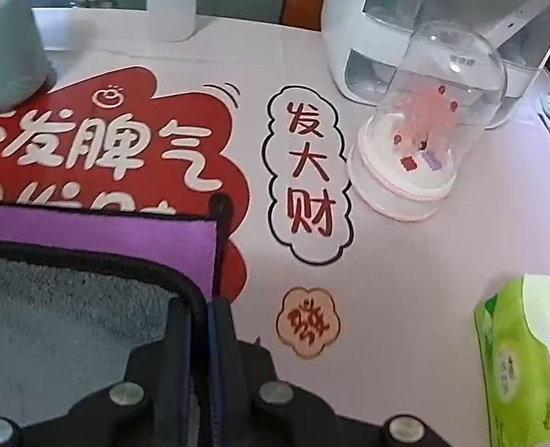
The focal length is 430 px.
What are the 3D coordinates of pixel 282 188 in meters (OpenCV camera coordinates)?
(0.007, -0.031, 0.382)

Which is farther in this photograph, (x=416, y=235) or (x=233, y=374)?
(x=416, y=235)

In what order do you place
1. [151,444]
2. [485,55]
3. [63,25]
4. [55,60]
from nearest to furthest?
[151,444] < [485,55] < [55,60] < [63,25]

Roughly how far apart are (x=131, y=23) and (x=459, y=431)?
1.905ft

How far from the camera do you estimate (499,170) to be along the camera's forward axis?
466mm

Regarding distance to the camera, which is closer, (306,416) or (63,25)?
(306,416)

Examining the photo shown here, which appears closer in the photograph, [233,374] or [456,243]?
[233,374]

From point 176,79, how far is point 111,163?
0.14 meters

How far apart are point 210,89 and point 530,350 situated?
396mm

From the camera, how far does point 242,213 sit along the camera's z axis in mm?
359

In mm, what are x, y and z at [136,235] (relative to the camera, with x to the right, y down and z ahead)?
(-108, 10, 318)

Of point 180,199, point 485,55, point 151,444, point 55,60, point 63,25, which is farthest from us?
point 63,25

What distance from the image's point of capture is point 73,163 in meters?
0.35

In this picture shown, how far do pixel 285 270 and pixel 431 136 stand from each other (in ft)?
0.56

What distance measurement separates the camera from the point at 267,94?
452 mm

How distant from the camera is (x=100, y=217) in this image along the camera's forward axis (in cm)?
32.1

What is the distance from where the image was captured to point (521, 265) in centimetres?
39.1

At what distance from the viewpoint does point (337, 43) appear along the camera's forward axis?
1.416 feet

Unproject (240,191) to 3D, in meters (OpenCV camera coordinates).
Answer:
(-0.031, -0.028, 0.371)

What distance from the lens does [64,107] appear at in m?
0.39

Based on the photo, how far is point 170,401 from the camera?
7.7 centimetres

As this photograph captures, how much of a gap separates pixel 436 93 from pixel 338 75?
0.526 feet

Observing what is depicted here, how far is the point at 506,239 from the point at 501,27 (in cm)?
22.1
